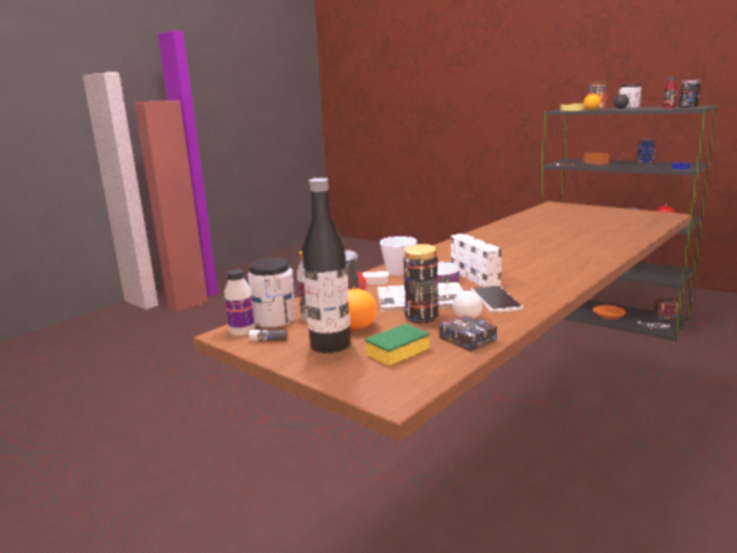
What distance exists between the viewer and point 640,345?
2.585 m

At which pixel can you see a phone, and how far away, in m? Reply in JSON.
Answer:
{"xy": [497, 299], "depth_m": 1.204}

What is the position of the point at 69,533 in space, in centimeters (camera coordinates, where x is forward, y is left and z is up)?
(162.0, 84.3, -72.6)

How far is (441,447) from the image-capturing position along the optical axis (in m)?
1.921

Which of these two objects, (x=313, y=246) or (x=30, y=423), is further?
(x=30, y=423)

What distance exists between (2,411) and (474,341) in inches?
84.34

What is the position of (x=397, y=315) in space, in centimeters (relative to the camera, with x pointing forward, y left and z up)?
(116.8, -5.9, -7.9)

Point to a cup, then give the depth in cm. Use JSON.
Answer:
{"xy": [395, 253], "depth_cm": 139.2}

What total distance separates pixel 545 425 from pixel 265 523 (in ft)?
3.321

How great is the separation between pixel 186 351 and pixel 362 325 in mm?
1907

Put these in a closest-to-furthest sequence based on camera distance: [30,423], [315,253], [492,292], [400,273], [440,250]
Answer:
[315,253]
[492,292]
[400,273]
[440,250]
[30,423]

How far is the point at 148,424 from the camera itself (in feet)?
7.046

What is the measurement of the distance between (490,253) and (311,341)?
0.477m

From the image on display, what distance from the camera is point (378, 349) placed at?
963 mm

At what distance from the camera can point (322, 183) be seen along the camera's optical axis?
943mm

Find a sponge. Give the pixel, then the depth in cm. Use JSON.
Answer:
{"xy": [397, 344], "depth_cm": 96.1}

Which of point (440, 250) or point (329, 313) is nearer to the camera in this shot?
point (329, 313)

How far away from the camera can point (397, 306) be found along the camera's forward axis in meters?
1.189

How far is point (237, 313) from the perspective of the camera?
109.3cm

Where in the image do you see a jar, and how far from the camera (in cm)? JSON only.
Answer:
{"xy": [272, 292], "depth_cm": 110.3}

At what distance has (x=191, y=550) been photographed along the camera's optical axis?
1.535m
